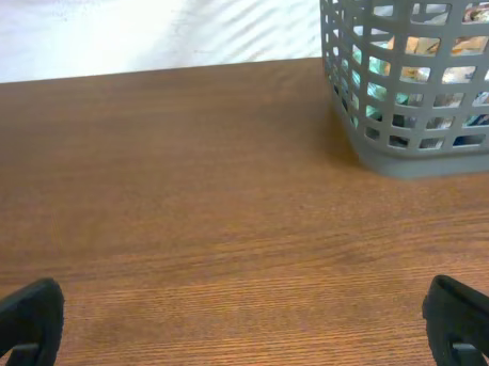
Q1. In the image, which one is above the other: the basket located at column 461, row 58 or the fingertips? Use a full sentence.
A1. The basket located at column 461, row 58 appears above the fingertips in the image.

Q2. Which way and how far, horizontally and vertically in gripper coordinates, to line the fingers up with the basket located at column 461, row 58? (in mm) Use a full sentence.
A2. In the end effector's frame, pointing the fingers straight at the basket located at column 461, row 58 calls for a shift of 147 mm right and 39 mm up.

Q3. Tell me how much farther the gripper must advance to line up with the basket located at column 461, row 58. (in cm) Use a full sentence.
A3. For the fingertips to be even with the basket located at column 461, row 58, the arm must advance 18.8 cm.

